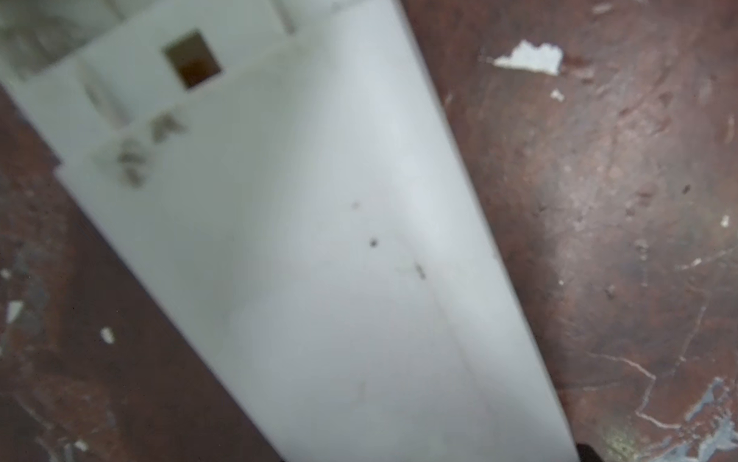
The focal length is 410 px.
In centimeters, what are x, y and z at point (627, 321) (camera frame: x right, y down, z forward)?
(5.6, 1.8, 8.0)

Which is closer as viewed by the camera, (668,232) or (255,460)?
(668,232)

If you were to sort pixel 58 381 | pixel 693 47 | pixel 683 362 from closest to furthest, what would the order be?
1. pixel 693 47
2. pixel 683 362
3. pixel 58 381

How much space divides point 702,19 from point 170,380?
122mm

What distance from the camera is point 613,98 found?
0.07 meters

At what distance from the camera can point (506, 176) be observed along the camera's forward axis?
0.07 metres

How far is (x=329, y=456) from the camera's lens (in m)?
0.08

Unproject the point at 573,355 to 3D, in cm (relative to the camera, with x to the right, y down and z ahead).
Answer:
(4.5, 2.6, 8.4)

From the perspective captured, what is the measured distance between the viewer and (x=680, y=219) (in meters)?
0.07

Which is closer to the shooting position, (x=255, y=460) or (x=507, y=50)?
(x=507, y=50)

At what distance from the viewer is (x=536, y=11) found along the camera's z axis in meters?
0.06

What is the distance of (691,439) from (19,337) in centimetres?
15.2

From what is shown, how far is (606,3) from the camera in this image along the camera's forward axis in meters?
0.06

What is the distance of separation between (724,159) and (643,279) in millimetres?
26

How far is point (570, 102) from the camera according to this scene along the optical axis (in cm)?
6.7

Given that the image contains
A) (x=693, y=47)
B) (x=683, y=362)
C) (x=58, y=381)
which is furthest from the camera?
(x=58, y=381)

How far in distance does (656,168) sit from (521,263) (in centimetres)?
3.0

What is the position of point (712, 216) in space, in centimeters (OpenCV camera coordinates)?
(6.7, -0.3, 7.0)

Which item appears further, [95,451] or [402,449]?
[95,451]

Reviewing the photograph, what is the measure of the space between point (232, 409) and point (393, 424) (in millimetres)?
44

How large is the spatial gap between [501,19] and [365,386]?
61mm

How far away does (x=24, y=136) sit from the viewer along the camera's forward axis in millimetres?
83

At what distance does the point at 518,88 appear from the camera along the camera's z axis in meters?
0.07
